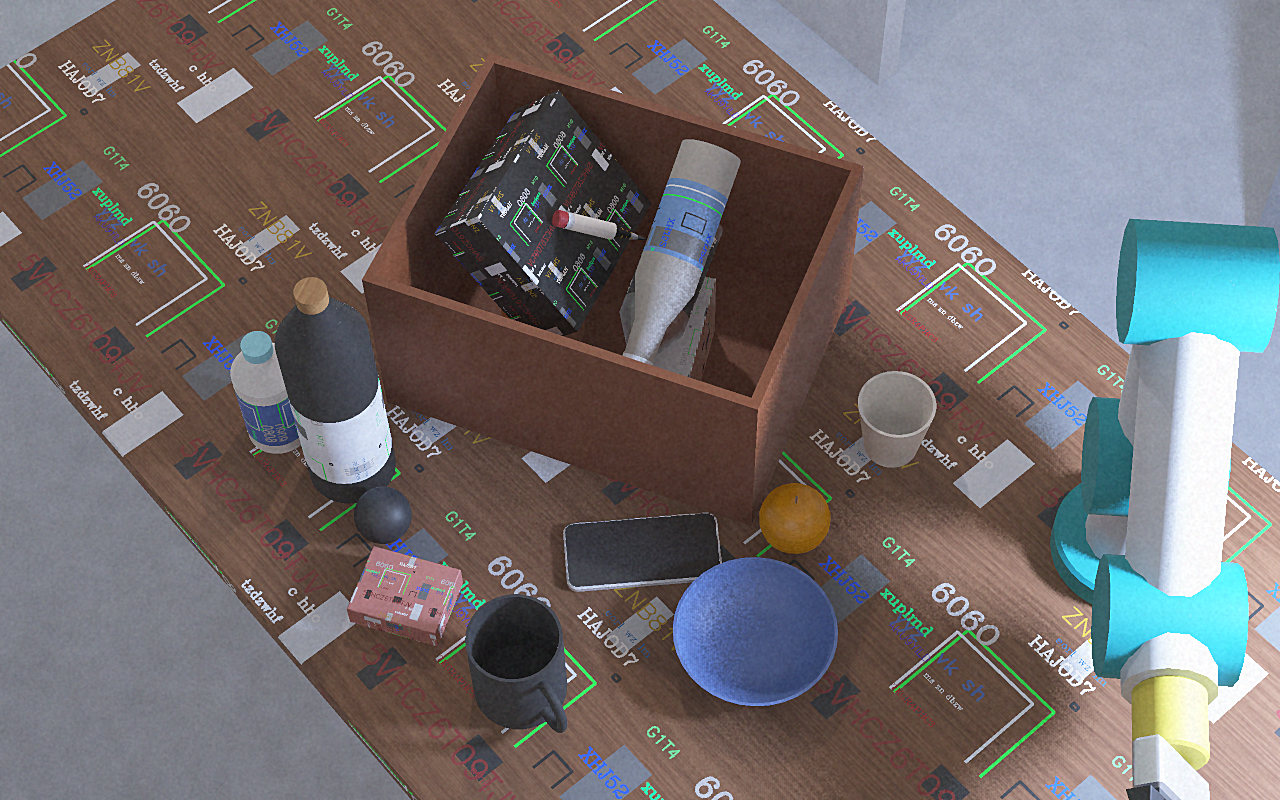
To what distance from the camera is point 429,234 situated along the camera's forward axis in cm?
225.9

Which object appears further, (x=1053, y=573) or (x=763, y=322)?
(x=763, y=322)

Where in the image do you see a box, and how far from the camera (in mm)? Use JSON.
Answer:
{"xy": [405, 596], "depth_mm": 2178}

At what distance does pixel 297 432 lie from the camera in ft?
7.490

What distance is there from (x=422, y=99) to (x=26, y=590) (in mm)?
1076

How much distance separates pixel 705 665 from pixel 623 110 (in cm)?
56.0

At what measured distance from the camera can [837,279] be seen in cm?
227.6

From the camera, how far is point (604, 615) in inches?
86.48

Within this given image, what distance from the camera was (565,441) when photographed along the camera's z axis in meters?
2.251

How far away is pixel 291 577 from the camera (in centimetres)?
222.4

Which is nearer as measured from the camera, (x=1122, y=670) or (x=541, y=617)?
(x=1122, y=670)

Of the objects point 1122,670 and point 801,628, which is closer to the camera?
point 1122,670

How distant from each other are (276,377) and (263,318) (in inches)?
7.81

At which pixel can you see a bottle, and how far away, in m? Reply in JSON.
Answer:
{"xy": [334, 394], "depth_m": 2.095}

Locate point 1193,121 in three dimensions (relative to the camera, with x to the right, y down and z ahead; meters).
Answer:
(0.880, -0.443, 3.594)

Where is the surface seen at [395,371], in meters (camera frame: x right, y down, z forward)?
(-0.245, -0.029, 2.267)

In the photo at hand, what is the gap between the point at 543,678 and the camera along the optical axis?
2.061 m

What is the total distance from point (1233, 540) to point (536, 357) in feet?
2.339

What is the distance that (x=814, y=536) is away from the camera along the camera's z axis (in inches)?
86.15
